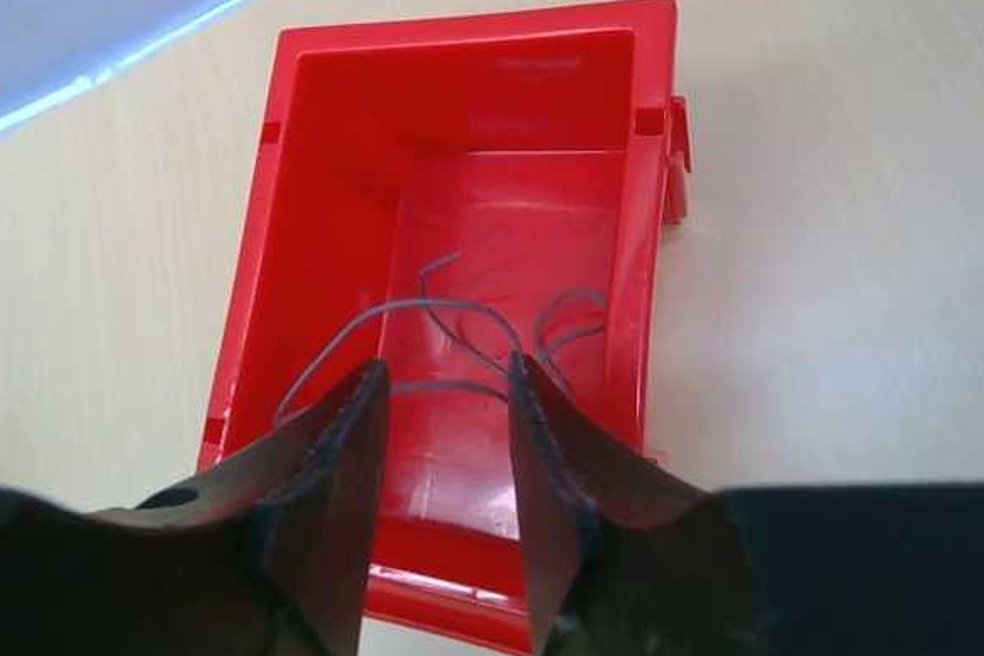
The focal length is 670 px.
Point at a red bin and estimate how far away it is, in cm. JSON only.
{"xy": [324, 199], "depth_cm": 21.8}
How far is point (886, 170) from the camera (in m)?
0.215
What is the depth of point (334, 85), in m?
0.212
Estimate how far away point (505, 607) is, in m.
0.182
